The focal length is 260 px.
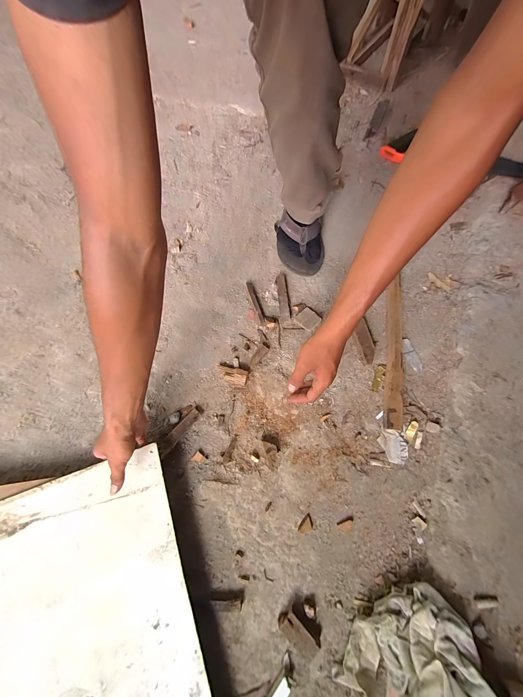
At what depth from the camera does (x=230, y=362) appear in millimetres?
561

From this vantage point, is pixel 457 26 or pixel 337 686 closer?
pixel 337 686

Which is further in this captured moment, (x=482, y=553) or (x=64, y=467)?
(x=64, y=467)

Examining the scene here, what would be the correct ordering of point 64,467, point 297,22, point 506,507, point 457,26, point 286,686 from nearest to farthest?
1. point 297,22
2. point 286,686
3. point 506,507
4. point 64,467
5. point 457,26

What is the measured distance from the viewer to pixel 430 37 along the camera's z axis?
0.838 metres

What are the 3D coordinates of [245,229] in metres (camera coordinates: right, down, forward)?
(-0.041, -0.314, 0.675)

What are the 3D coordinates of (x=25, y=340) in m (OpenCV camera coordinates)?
(-0.548, -0.019, 0.595)

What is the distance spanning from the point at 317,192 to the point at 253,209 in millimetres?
238

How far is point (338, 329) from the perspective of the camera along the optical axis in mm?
357

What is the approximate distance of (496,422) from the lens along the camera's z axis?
0.467 m

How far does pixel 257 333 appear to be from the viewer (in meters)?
0.580

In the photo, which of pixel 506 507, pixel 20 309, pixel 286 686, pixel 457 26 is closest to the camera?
pixel 286 686

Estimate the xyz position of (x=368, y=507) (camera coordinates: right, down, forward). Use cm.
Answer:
(19.1, 28.4, 45.9)

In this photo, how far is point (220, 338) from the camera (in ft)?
1.906

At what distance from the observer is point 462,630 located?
359 mm

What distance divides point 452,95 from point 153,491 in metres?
0.633

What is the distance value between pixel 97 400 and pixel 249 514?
0.390m

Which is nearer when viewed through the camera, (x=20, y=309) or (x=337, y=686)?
(x=337, y=686)

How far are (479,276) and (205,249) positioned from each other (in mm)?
647

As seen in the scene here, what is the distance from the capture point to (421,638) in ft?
1.226

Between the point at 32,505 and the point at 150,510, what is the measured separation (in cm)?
20.9

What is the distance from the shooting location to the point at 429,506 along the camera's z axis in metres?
0.452

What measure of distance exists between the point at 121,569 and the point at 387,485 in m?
0.470
